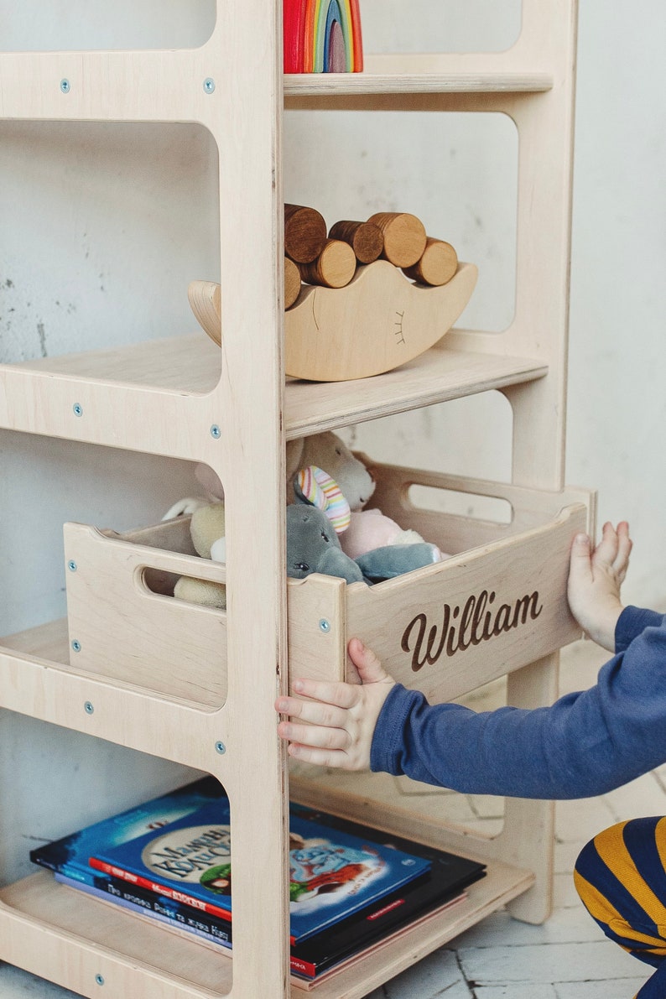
how long is the thing, the blue hardcover book at (313,866)
(in metres)
Answer: 0.31
Estimate depth: the wooden semicircle toy at (356,322). (in metres)
Answer: 1.60
